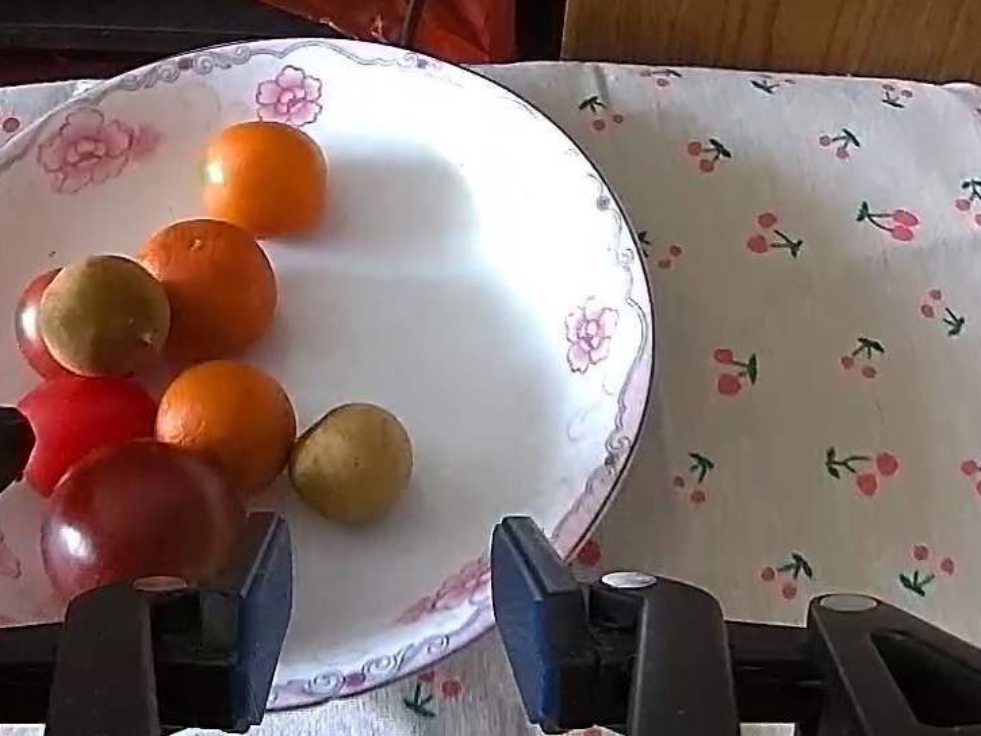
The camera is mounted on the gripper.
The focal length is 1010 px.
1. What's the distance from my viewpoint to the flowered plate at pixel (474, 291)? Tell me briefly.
25.1 cm or so.
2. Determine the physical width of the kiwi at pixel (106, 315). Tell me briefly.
The kiwi at pixel (106, 315): about 2.8 cm.
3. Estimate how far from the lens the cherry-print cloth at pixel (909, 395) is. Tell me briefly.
23.3 cm from the camera.
